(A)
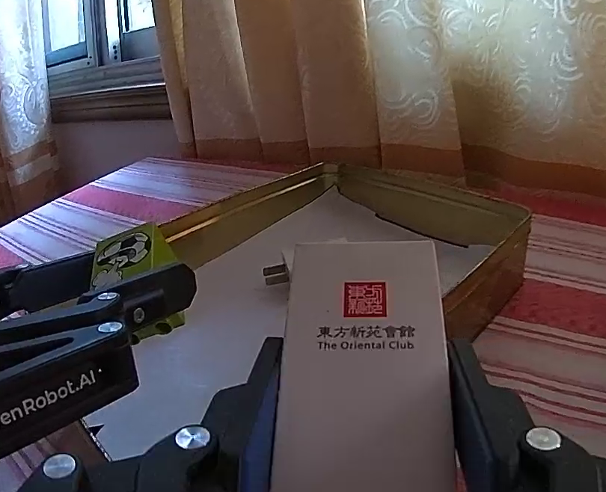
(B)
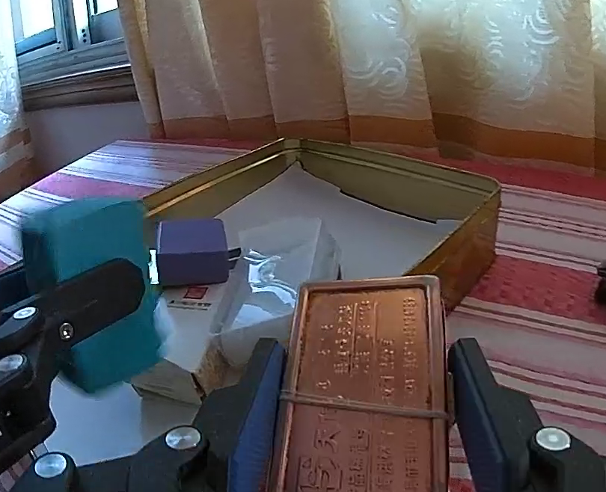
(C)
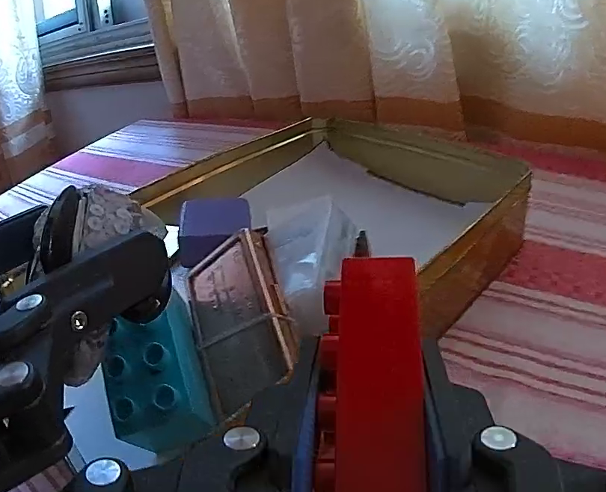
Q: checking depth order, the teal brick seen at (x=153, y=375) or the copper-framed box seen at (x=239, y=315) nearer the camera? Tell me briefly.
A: The teal brick, it seems.
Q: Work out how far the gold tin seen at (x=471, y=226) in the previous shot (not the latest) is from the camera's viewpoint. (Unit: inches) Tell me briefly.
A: About 9.3 inches.
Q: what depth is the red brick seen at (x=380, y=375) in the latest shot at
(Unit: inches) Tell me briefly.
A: Around 3.8 inches.
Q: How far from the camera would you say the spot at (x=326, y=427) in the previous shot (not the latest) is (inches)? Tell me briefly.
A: About 4.1 inches.
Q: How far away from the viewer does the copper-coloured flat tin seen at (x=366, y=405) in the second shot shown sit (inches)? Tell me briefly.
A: Around 4.1 inches.
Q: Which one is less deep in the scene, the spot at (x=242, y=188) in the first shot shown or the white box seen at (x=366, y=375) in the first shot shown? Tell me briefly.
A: The white box seen at (x=366, y=375) in the first shot shown is closest.
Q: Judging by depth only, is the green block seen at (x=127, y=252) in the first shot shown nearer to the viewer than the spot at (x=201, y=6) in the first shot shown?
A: Yes.
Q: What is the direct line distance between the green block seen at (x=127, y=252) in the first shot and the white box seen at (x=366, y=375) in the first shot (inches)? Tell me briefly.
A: Approximately 5.0 inches.
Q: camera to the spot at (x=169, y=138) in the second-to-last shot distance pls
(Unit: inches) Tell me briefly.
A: It's about 24.7 inches away.
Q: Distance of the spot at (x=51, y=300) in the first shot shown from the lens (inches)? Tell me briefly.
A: 7.2 inches or so.
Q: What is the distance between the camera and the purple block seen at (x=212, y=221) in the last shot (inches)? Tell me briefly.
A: The purple block seen at (x=212, y=221) in the last shot sits about 9.4 inches away.
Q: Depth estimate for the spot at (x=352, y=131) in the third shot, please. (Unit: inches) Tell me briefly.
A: It's roughly 14.5 inches from the lens.
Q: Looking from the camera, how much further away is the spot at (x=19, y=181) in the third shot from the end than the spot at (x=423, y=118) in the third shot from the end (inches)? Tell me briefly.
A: 15.0 inches more distance.
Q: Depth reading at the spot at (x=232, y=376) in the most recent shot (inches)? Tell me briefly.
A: Depth: 6.8 inches.
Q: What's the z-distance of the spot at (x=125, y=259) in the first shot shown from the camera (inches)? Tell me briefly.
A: The spot at (x=125, y=259) in the first shot shown sits about 7.2 inches away.
